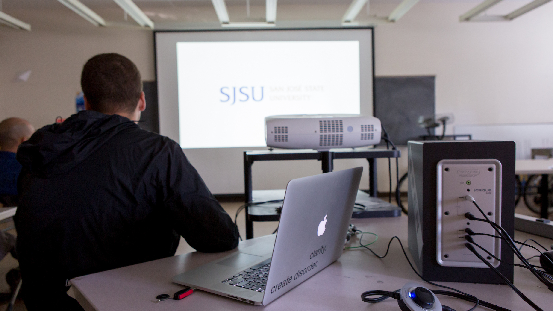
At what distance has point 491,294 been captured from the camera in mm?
668

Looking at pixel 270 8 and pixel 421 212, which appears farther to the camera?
pixel 270 8

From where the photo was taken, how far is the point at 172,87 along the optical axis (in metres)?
4.21

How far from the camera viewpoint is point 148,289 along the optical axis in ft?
2.33

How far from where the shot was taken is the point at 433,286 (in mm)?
708

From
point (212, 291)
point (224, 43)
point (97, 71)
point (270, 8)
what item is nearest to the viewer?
point (212, 291)

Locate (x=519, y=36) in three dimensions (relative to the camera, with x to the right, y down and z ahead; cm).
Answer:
(325, -159, 437)

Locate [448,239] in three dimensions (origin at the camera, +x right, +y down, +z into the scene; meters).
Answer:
(0.38, 0.18, 0.73)

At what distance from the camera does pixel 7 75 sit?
4.29 meters

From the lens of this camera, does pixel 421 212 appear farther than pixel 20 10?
No

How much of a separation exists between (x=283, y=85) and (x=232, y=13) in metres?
1.19

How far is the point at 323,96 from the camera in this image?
4.27 meters

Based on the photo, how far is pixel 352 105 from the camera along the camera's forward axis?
4297 mm

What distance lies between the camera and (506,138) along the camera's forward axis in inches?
177

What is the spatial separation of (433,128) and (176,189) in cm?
419

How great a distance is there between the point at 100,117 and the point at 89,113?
3cm

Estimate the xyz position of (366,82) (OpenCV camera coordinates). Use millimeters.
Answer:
(1185, -964, 4305)

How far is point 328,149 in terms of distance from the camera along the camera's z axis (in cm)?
133

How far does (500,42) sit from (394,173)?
2.27 meters

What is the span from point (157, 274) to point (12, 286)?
178cm

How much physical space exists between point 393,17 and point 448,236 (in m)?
3.40

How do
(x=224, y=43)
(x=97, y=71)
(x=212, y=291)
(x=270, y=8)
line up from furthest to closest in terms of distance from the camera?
(x=224, y=43)
(x=270, y=8)
(x=97, y=71)
(x=212, y=291)

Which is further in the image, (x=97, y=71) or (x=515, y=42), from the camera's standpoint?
(x=515, y=42)
